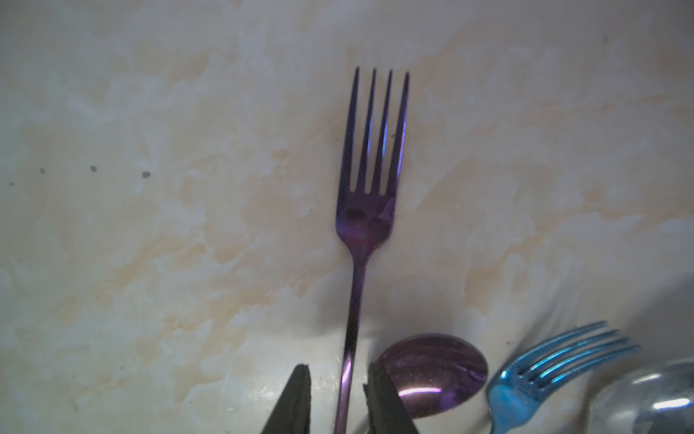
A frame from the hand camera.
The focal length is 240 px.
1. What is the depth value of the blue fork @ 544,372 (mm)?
roughly 107 millimetres
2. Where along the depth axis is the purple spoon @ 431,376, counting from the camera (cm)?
roughly 9.6 centimetres
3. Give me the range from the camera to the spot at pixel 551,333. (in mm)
roughly 106 millimetres
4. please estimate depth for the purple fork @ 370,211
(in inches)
roughly 3.9 inches
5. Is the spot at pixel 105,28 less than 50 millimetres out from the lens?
no
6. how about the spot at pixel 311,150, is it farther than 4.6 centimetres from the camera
yes
